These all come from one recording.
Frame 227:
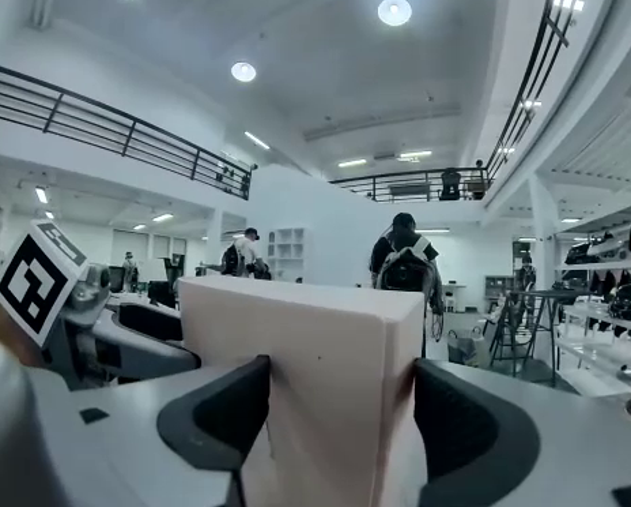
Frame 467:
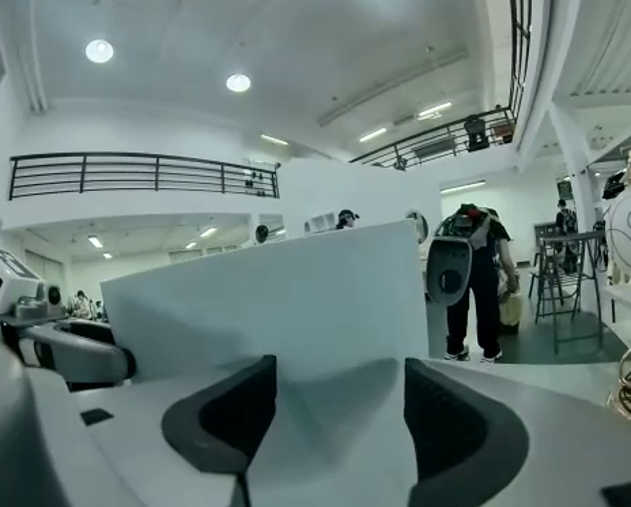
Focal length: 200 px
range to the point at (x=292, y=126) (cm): 673
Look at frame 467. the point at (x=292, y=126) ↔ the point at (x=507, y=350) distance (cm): 815
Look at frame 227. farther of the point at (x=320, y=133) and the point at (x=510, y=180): point at (x=320, y=133)
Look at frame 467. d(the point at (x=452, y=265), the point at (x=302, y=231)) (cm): 417
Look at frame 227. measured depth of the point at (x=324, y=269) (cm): 409
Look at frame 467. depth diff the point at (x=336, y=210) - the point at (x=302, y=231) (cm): -69
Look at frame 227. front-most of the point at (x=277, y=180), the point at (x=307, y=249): point at (x=307, y=249)
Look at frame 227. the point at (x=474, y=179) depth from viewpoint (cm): 426
